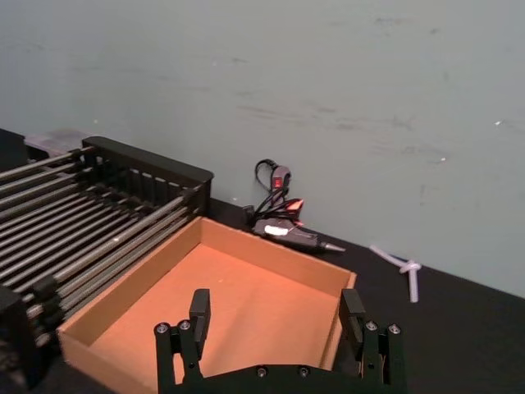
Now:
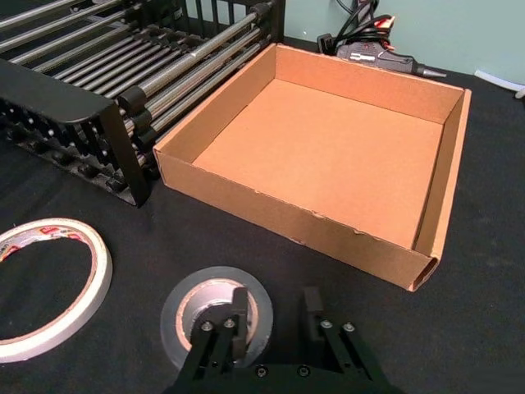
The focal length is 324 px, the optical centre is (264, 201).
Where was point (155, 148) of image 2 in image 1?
[59, 329]
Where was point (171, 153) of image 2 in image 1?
[73, 334]
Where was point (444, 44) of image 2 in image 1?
[343, 223]
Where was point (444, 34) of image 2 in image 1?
[342, 216]
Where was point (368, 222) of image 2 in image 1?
out of view
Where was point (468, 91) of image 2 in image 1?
[353, 274]
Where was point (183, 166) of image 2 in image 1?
[81, 350]
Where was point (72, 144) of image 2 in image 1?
out of view
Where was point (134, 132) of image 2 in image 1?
[42, 315]
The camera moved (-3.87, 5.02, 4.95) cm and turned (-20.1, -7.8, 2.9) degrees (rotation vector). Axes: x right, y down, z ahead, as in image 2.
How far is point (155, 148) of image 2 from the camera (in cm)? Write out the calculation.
Same point in image 1: (59, 329)
Lens distortion: small
Without the rotation = (59, 329) rotated by (20.1, 7.8, -2.9) degrees = (131, 213)
Disparity in y = 213 − 148 = 65 px
Pixels from centre = 213 − 201 = 12 px
Depth = (focal length × move down − pixels from centre × move ahead) ÷ disparity = (324 × 5.02 − 12 × 4.95) ÷ 65 = (1626.48 − 59.4) ÷ 65 = 1567.08 ÷ 65 = 24.1 cm
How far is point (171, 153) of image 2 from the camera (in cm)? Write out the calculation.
Same point in image 1: (73, 334)
Lens distortion: small
Without the rotation = (73, 334) rotated by (20.1, 7.8, -2.9) degrees = (143, 216)
Disparity in y = 216 − 153 = 63 px
Pixels from centre = 216 − 201 = 15 px
Depth = (focal length × move down − pixels from centre × move ahead) ÷ disparity = (324 × 5.02 − 15 × 4.95) ÷ 63 = (1626.48 − 74.25) ÷ 63 = 1552.23 ÷ 63 = 24.6 cm
